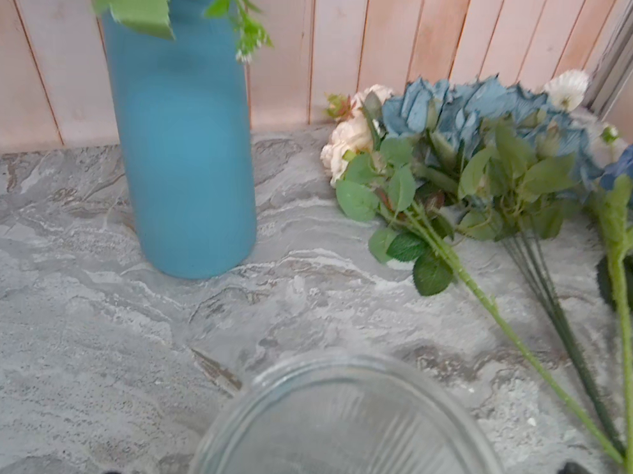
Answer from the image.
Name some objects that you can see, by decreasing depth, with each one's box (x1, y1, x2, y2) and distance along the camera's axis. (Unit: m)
white artificial flower: [543, 70, 590, 112], 0.528 m
white artificial flower: [320, 108, 373, 186], 0.434 m
blue artificial flower: [383, 76, 602, 182], 0.425 m

